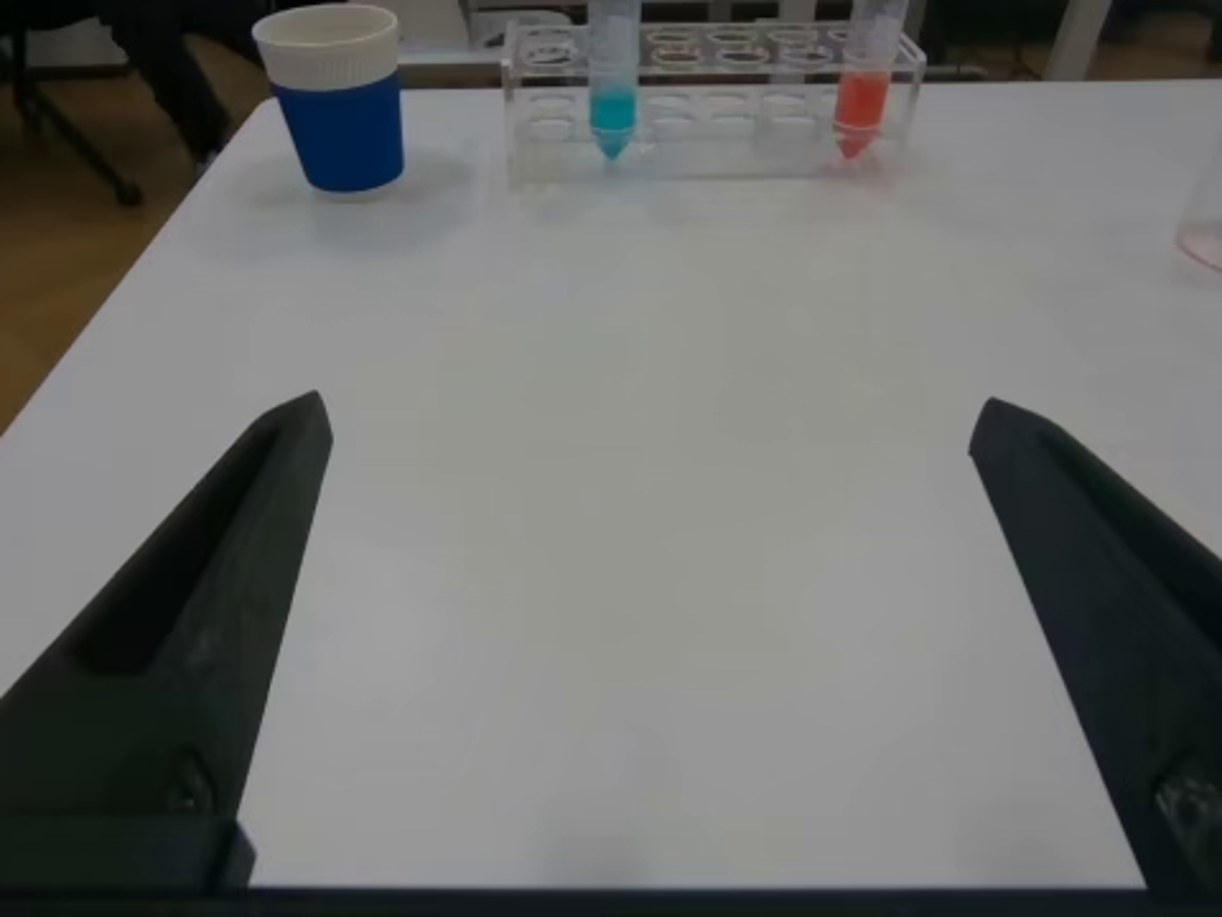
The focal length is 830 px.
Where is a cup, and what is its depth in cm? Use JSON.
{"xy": [327, 47], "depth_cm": 42.5}
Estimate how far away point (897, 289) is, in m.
0.418
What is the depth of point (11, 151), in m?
2.339
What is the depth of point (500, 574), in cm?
28.9
